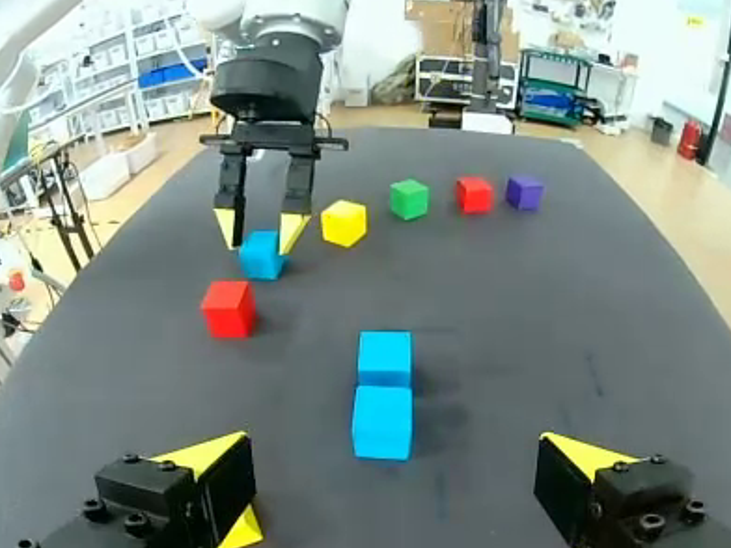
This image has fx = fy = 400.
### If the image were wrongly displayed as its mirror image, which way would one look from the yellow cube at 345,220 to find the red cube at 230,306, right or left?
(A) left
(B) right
(B)

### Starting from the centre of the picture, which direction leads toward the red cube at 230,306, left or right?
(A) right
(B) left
(B)

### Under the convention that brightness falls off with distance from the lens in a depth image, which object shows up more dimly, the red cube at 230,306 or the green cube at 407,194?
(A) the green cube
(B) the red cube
(A)

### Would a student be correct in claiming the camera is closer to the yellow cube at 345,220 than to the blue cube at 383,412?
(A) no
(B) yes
(A)

